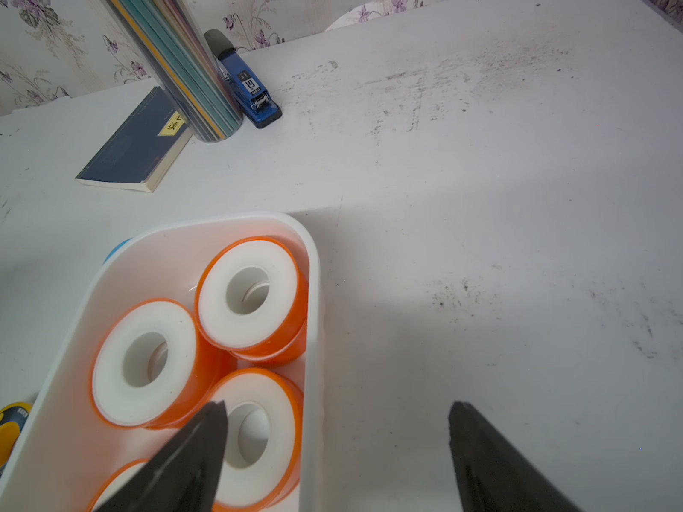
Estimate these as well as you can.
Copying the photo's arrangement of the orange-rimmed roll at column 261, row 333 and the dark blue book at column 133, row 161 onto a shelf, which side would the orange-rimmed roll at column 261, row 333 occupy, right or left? right
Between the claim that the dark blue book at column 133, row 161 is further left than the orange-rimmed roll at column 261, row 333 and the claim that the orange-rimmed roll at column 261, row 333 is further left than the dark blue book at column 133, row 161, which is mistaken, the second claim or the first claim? the second claim
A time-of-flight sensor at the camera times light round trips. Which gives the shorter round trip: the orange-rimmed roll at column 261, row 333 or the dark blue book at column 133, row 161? the orange-rimmed roll
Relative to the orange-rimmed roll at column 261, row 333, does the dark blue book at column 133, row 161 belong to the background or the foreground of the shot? the background
